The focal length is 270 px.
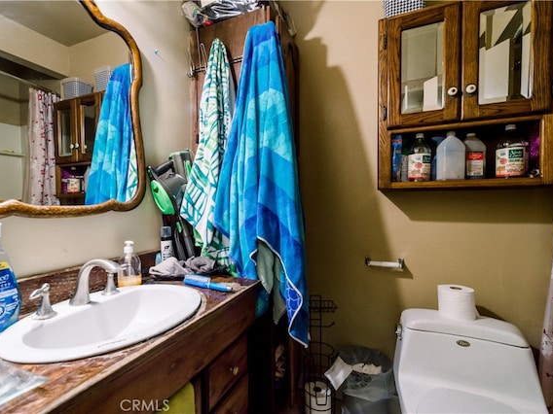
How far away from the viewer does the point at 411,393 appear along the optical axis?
0.95 metres

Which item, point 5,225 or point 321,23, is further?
point 321,23

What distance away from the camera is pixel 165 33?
1167 mm

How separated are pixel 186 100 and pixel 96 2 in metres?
0.47

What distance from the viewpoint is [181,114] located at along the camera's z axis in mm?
1249

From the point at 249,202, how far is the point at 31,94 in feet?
2.27

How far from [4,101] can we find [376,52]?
1426mm

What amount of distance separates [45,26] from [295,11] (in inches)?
46.1

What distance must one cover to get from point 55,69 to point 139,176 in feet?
1.29

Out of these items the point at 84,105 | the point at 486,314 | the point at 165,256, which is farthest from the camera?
the point at 486,314

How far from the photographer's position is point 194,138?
1.29 m

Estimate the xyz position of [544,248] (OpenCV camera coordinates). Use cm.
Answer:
(107, 17, 115)

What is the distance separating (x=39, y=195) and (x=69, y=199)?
8 cm

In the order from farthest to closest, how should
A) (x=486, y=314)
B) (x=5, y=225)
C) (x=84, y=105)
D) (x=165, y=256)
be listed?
1. (x=486, y=314)
2. (x=165, y=256)
3. (x=84, y=105)
4. (x=5, y=225)

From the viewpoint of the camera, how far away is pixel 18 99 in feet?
2.23

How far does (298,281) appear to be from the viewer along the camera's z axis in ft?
3.18

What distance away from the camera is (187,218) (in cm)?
105

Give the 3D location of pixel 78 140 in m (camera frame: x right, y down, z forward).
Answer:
(-0.62, -0.21, 0.83)

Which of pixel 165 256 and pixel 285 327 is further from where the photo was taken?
pixel 285 327

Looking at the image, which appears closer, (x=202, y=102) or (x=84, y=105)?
(x=84, y=105)

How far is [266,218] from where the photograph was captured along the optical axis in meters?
0.99

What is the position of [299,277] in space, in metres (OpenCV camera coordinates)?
(0.08, 0.25, 0.97)

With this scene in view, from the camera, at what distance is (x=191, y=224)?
1.08 metres
